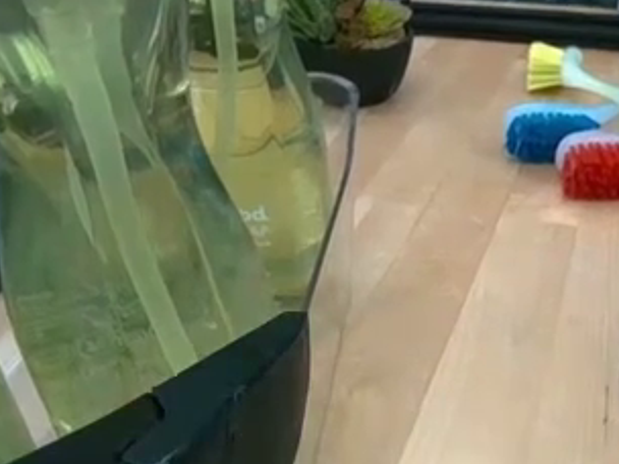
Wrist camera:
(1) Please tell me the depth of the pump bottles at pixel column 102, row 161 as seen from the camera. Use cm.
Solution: 17.0 cm
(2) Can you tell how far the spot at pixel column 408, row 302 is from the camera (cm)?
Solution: 34.4 cm
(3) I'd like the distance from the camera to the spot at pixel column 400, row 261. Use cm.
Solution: 37.7 cm
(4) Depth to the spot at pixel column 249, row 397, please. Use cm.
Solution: 7.9 cm
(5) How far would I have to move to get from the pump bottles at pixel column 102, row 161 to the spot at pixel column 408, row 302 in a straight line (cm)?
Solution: 20.9 cm
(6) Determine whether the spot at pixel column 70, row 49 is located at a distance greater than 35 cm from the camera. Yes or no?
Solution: no
